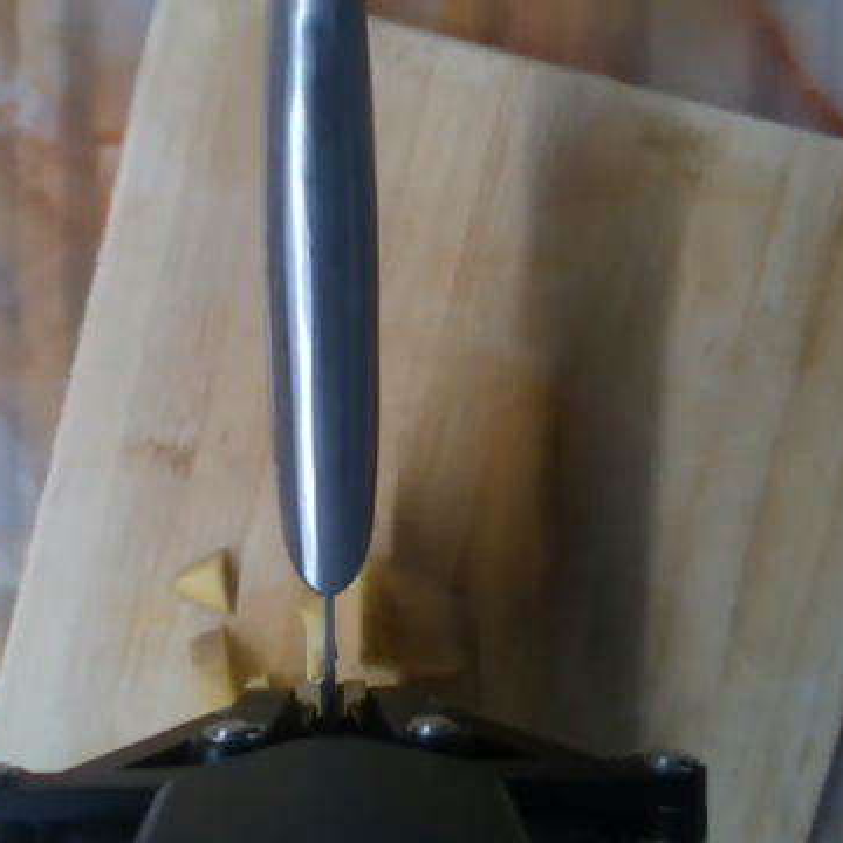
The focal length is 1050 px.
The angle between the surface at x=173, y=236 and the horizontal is 1°.
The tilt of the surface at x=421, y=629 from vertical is 67°.
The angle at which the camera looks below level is 85°.
